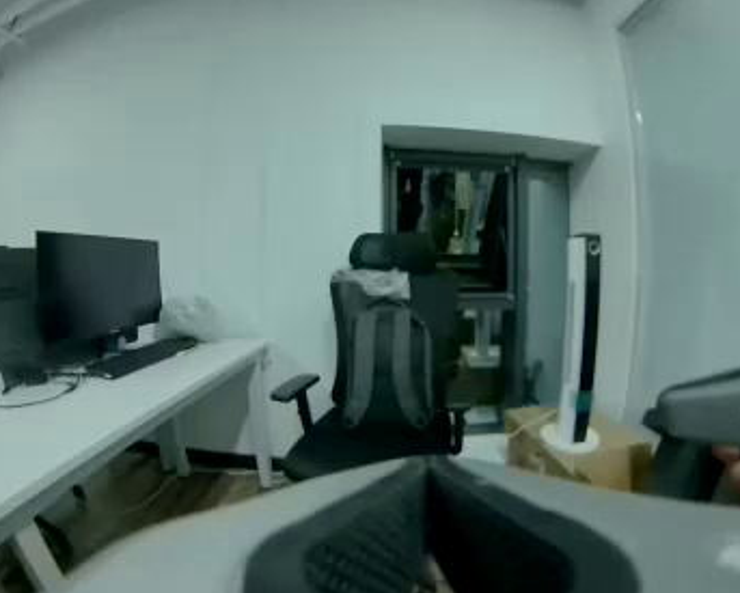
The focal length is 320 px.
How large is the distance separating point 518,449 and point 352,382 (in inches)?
33.41

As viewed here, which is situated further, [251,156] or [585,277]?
[251,156]

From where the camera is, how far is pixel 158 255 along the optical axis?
1361 millimetres

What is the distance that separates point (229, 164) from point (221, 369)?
100.6cm

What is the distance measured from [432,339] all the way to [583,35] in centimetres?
189.5

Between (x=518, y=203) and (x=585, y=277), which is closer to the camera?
(x=585, y=277)

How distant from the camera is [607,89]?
1.23 m

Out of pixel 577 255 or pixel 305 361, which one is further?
pixel 305 361

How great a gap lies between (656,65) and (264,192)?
189.4 centimetres

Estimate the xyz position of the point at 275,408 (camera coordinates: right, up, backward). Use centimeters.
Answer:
(-47.2, -54.8, -154.0)

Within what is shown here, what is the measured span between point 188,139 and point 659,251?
230.1 cm

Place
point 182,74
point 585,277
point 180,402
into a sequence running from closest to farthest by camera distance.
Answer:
point 180,402 → point 585,277 → point 182,74

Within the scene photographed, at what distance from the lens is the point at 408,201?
1.80 metres

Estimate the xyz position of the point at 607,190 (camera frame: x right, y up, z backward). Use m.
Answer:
(1.173, 0.542, -1.335)

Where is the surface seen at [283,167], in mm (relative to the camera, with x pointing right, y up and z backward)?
(-415, 610, -1479)

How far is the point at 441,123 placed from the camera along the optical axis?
4.597 ft

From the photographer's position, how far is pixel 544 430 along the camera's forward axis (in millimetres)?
1188

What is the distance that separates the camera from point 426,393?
1037 millimetres

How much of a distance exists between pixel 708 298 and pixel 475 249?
1.25m

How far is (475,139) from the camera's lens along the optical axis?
4.871 feet

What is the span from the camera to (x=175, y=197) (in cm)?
153.5

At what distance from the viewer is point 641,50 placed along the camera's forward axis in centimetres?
97.9

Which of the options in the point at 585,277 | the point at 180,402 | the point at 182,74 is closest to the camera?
the point at 180,402
